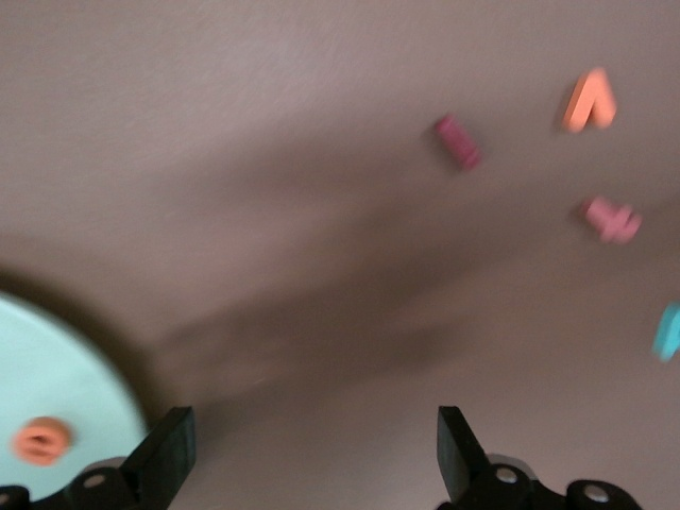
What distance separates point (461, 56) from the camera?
0.19 meters

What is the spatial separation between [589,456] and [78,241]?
1.102 ft

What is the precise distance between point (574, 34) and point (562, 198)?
78mm

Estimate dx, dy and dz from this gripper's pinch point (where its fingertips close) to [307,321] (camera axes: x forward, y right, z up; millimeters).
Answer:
(59, -9, 29)

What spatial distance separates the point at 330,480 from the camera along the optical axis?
258mm

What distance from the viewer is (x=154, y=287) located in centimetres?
20.8

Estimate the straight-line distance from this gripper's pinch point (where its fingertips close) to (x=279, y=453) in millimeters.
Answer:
104

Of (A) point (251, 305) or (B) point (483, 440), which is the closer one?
(A) point (251, 305)

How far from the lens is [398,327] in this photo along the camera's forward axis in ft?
0.76

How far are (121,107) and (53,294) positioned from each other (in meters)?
0.10

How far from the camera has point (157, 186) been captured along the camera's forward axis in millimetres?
194

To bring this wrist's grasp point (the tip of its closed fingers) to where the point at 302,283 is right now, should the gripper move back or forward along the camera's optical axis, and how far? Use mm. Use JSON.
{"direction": "forward", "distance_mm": 52}

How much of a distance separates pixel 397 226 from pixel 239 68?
105 millimetres

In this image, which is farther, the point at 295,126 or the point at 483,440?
the point at 483,440

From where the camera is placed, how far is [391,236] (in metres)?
0.21

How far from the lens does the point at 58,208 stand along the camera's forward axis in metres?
0.19

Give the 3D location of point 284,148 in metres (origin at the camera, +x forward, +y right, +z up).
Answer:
(0.195, -0.028, 0.053)

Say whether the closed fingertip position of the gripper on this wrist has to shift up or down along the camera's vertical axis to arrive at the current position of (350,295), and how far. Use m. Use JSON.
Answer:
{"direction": "up", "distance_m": 0.043}

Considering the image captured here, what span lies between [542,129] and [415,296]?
107mm

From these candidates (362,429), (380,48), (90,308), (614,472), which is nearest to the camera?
(380,48)

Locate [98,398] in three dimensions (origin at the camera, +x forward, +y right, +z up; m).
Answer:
(0.209, -0.125, -0.071)

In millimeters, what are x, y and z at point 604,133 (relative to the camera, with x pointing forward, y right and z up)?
(209, 134, 65)

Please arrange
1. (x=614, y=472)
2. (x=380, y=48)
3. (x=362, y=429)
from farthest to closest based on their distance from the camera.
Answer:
(x=614, y=472), (x=362, y=429), (x=380, y=48)

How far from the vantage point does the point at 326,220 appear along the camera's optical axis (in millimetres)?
208

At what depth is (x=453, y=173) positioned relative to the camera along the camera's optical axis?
0.681 ft

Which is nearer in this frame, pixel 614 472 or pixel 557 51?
pixel 557 51

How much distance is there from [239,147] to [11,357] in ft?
0.50
